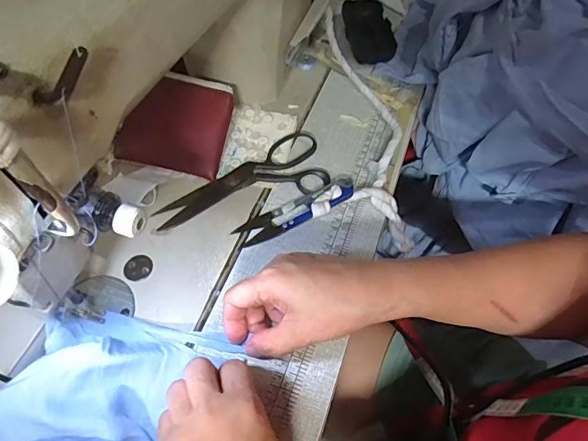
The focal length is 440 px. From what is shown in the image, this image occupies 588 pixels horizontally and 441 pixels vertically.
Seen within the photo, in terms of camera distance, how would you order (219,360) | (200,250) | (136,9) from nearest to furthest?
(136,9), (219,360), (200,250)

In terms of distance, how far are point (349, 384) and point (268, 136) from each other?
29.5 centimetres

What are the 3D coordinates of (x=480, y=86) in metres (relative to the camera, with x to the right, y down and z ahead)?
(0.179, -0.129, 0.418)

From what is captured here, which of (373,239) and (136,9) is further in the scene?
(373,239)

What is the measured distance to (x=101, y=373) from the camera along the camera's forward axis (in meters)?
0.305

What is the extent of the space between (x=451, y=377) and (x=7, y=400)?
39.6 cm

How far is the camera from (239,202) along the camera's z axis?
41.4 centimetres

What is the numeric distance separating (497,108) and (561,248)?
145 mm

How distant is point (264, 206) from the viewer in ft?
1.376

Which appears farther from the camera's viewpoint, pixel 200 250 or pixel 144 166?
pixel 144 166

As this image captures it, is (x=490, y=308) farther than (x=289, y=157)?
No

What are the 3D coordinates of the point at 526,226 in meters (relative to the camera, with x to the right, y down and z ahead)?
(0.249, 0.006, 0.468)

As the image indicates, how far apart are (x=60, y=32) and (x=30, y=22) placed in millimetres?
14

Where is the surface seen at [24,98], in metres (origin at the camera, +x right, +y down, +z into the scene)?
(-0.121, -0.055, 0.194)

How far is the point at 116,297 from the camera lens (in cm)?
36.5

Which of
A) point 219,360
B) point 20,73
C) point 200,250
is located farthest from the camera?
point 200,250

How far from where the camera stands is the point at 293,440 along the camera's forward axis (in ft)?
1.008

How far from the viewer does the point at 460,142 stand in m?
0.444

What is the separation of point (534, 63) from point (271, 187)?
0.261 metres

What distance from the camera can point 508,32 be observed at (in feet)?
1.316

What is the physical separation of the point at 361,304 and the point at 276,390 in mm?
99

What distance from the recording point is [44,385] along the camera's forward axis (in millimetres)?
287

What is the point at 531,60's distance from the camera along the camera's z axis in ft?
1.268
